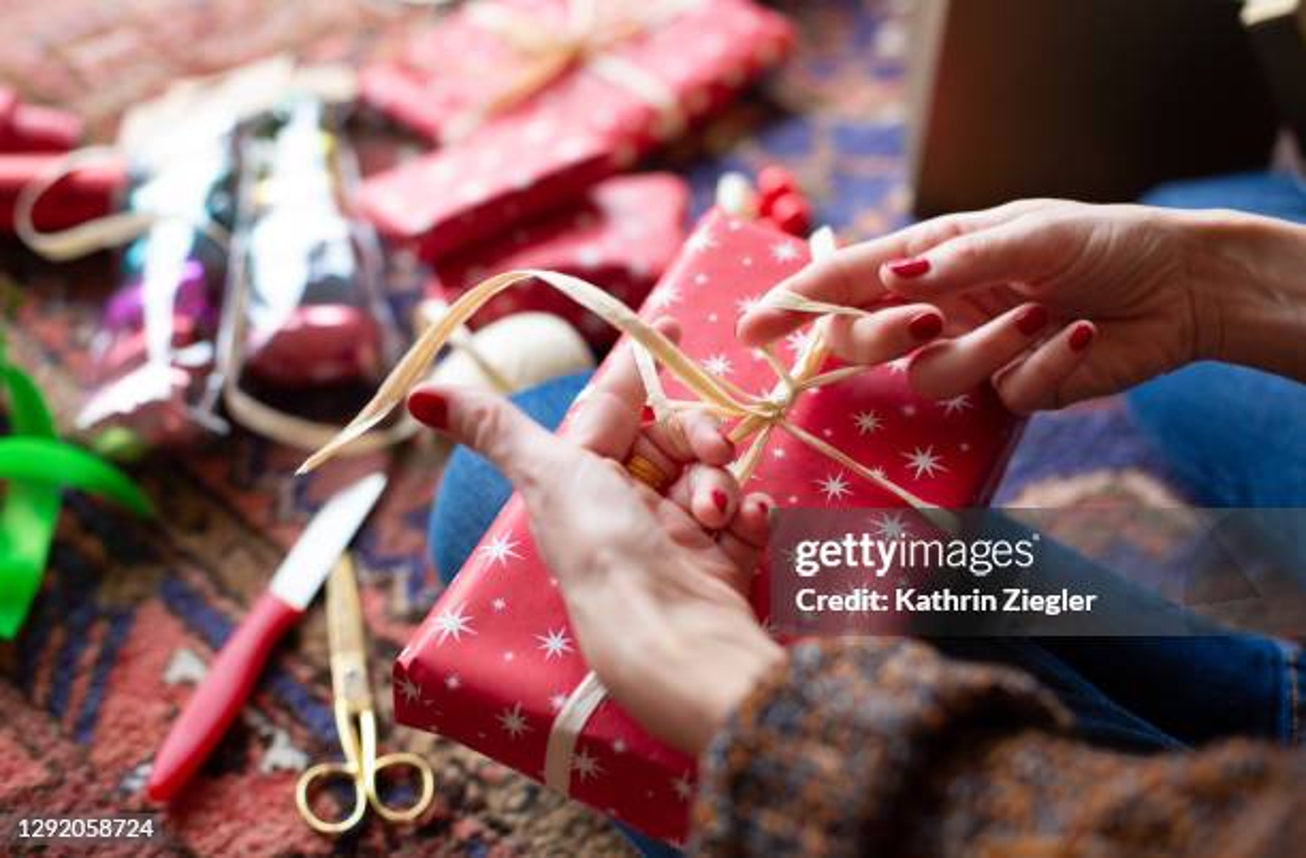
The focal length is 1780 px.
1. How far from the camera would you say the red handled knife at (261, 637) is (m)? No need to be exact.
0.82 meters
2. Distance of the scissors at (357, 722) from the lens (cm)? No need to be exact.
81 centimeters
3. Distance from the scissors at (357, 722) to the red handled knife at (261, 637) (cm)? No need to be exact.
6 centimeters
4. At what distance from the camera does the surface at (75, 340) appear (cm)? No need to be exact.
97 centimeters
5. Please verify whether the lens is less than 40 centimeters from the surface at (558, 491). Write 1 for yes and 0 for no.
0
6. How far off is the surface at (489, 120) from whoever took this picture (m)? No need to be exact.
1.04 meters
